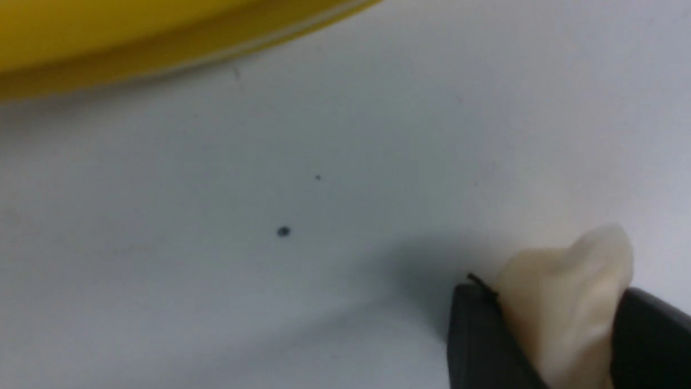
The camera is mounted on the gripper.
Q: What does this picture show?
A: It shows a blurry close-up of dark gripper fingers holding a small cream object over a pale surface, with a yellow curved edge in the top left corner.
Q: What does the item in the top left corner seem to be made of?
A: Probably smooth plastic
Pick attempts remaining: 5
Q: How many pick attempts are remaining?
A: There are 5 pick attempts remaining.
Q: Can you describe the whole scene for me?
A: A dark two-fingered gripper at the bottom right holds a small, cream-coloured object that looks like a dumpling. Beneath it is a pale surface with a couple of dark specks, and the curved edge of something yellow shows at the top left. The picture is rather blurry.
Q: Which is the far one, the cream dumpling at [584, 261] or pixel [287, 355]?
A: pixel [287, 355]
Q: If you stretched a string from pixel [615, 129] straight to the cream dumpling at [584, 261], how long would it be? I need it in mm. Digits only.
A: 31
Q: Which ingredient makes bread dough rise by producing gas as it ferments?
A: Yeast
